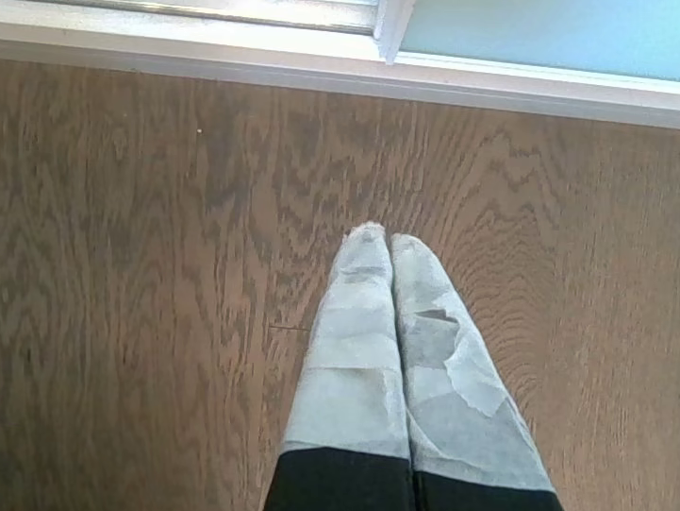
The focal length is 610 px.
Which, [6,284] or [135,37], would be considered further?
[6,284]

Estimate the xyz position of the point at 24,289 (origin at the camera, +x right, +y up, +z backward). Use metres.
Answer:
(-0.291, -0.031, -0.553)

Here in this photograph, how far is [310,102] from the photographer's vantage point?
1.836 feet

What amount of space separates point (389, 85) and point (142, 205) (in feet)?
0.809

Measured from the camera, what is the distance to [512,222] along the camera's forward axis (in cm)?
56.6

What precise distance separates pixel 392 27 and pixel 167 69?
216 mm

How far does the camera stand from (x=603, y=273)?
0.570m

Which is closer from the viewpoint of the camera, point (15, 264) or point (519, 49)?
point (519, 49)

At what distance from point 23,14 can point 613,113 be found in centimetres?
50.7

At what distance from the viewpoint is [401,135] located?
1.844 ft

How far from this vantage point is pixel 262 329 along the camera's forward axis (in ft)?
1.838

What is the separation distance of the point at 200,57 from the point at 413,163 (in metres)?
0.208

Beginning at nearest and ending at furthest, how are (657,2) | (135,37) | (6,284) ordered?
(657,2), (135,37), (6,284)

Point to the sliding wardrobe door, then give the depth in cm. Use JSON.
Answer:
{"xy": [666, 15], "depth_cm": 37.9}

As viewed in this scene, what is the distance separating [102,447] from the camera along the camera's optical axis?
1.825 feet

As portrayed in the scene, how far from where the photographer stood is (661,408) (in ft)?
1.884

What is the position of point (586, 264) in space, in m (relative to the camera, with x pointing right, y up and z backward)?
(0.229, -0.008, -0.569)

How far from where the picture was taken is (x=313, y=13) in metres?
0.491
